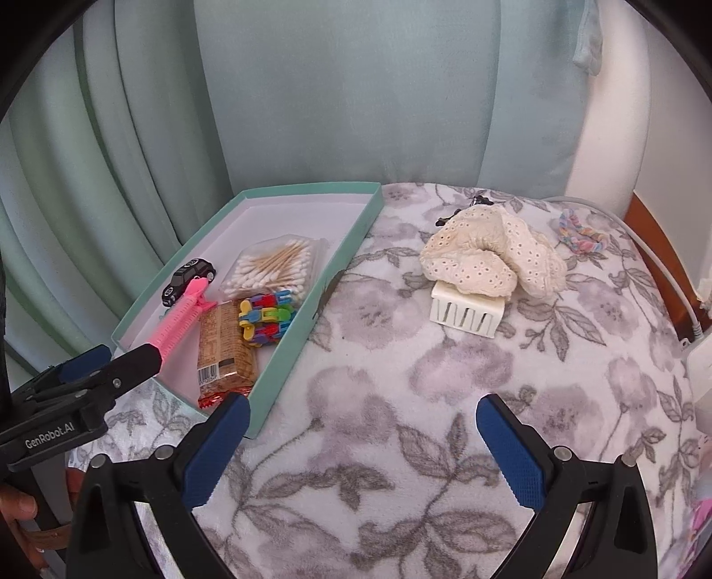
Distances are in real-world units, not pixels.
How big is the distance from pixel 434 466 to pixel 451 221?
18.0 centimetres

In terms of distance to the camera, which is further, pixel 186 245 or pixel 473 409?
pixel 186 245

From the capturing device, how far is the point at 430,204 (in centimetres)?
30.1

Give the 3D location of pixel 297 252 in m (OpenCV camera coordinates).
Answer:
(-0.056, -0.054, 0.236)

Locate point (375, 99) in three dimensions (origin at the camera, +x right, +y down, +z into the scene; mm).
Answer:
(18, -248, 246)

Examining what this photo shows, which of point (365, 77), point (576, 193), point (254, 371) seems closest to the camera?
point (254, 371)

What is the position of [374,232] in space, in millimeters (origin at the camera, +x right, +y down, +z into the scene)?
(16, -87, 282)

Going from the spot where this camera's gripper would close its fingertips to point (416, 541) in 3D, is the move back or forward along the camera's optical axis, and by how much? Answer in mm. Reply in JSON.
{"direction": "back", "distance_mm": 22}

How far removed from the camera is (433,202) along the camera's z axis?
30.2cm

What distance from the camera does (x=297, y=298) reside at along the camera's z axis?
0.208 m

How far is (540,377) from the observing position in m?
0.153

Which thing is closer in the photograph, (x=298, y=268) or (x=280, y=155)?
(x=298, y=268)

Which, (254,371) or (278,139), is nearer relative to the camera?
(254,371)

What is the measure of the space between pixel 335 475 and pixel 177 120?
1.507 ft

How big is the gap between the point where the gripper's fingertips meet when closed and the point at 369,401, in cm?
4.3

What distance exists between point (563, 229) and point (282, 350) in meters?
0.291

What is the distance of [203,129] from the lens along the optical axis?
310 mm

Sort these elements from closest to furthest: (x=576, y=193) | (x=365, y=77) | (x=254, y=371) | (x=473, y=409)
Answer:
(x=473, y=409) → (x=254, y=371) → (x=365, y=77) → (x=576, y=193)

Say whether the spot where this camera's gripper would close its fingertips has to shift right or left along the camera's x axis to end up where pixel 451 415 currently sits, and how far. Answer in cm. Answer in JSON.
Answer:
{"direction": "right", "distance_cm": 5.4}

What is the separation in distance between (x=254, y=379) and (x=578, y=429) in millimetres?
222

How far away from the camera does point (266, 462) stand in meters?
0.150

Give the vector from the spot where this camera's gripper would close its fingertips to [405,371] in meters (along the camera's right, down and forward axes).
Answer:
(0.029, 0.001, 0.048)

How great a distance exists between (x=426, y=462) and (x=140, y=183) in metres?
0.431

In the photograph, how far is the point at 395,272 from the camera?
23.7cm

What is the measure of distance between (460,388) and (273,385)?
12.1 centimetres

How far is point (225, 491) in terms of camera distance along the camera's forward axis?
0.138 metres

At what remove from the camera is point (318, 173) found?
351 mm
